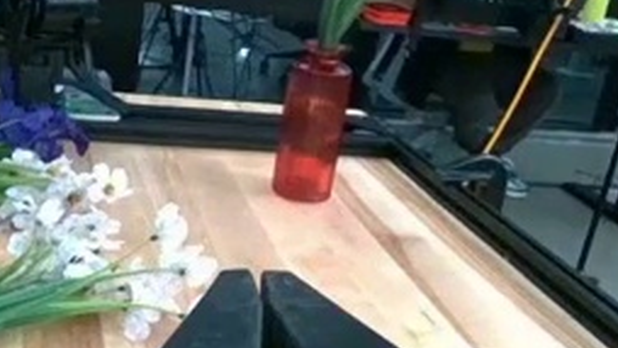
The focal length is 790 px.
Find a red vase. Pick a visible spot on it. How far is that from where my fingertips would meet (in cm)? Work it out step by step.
Where the fingertips would meet: pixel (273, 304), depth ≈ 10.9 cm
Red vase: pixel (310, 125), depth ≈ 64.6 cm
Forward = object depth - fingertip depth = 64.6 - 10.9 = 53.7 cm
Right of the fingertips ≈ 8.2 cm
Down from the fingertips ≈ -5.5 cm
Distance = √(forward² + right² + down²) = √(53.7² + 8.2² + (-5.5)²) = 54.6 cm
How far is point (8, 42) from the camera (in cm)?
70.4
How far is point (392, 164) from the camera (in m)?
0.802
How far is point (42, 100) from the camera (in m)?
0.687
